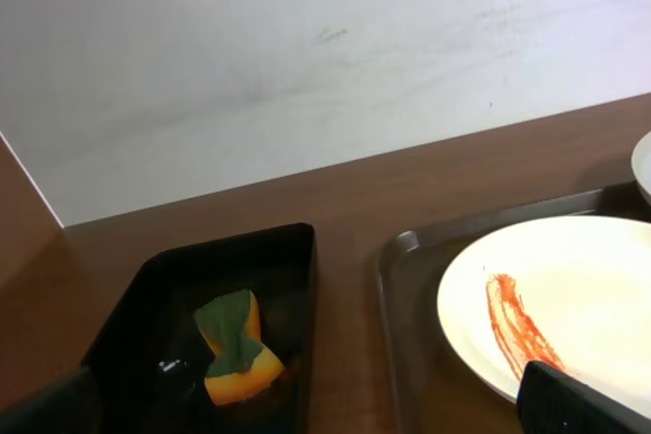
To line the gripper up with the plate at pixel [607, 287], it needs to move 8.3 in to the right.
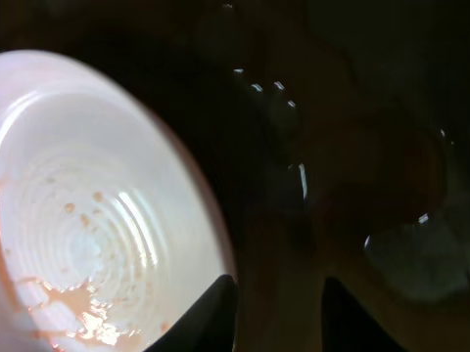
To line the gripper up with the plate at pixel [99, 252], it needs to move 3.3 in to the left.
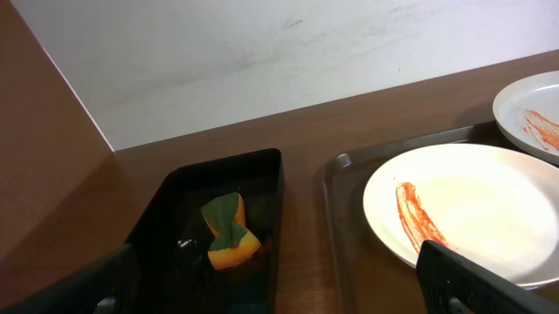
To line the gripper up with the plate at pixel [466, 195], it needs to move 7.9 in to the right.
